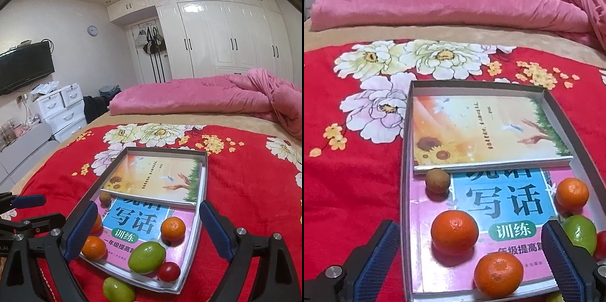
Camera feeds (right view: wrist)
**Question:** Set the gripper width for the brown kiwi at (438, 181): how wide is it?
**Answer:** 1.0in

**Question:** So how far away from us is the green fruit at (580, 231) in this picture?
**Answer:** 8.0in

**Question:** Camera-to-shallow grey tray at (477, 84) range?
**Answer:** 14.2in

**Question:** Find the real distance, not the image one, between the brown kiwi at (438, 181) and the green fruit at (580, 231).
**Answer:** 5.8in

